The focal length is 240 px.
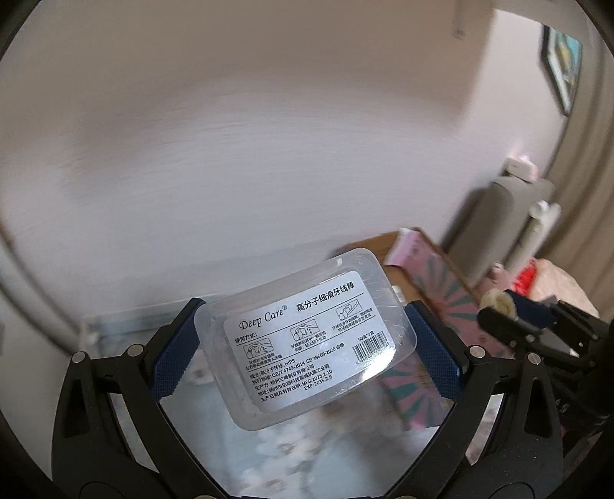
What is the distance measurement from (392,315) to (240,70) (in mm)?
235

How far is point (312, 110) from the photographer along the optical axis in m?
0.232

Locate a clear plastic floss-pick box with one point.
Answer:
(303,338)

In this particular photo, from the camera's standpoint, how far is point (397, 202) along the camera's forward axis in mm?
394

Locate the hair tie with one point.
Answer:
(497, 305)

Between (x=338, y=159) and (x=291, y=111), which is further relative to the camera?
(x=338, y=159)

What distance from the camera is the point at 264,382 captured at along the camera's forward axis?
7.9 cm

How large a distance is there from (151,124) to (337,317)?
23.2 centimetres

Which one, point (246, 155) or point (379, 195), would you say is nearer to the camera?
point (246, 155)

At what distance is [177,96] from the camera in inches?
6.49

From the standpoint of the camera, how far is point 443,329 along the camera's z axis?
80 mm

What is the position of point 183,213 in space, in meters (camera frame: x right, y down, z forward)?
(-0.145, -0.037, 0.250)

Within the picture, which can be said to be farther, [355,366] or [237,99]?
[237,99]

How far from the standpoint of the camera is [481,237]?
0.484 meters

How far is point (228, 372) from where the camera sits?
0.079 meters

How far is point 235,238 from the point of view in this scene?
0.304 meters

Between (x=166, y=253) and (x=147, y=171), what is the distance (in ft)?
0.390

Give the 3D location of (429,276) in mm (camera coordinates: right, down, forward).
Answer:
(244, 62, 422)

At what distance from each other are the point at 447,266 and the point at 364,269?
1.213ft
